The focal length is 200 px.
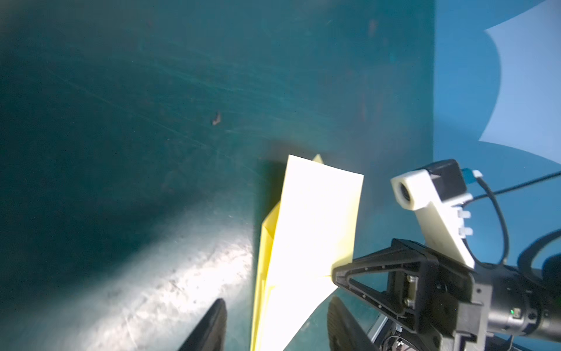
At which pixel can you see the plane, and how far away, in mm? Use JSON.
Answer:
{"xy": [316, 218], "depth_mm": 181}

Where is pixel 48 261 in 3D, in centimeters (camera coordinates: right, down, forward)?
(-11.4, 3.5, 9.7)

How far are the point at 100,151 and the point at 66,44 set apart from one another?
5.0 cm

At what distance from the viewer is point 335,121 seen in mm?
233

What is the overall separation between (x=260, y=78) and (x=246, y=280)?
161 millimetres

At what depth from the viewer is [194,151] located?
13.7cm

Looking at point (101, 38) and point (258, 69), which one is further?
point (258, 69)

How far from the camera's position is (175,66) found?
0.418 ft

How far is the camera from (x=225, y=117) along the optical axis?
0.492ft

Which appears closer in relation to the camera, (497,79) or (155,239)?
(155,239)

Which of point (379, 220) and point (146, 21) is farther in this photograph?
point (379, 220)

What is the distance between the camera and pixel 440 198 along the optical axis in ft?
0.518

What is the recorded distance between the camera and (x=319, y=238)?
0.187m

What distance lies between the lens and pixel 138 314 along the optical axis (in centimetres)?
12.1

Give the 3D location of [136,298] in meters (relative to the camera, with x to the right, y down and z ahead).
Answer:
(-0.087, 0.066, 0.120)

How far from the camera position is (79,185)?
0.102 meters

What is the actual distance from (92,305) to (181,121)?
11.2 centimetres

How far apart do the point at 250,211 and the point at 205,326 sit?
9.8cm
